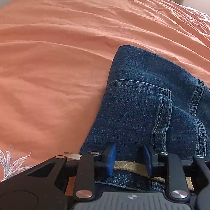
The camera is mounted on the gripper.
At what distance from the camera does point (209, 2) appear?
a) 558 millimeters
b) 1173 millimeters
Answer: b
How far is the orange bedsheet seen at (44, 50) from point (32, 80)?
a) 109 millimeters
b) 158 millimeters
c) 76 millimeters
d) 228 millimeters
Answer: c
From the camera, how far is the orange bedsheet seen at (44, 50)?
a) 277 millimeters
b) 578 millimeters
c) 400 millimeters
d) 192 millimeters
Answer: a
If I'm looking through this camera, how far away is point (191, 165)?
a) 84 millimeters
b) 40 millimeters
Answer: a
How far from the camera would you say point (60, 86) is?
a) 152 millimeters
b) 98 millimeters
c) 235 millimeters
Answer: c
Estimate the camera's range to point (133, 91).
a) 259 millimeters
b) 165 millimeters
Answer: b
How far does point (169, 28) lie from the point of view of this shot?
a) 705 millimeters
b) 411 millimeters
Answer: b
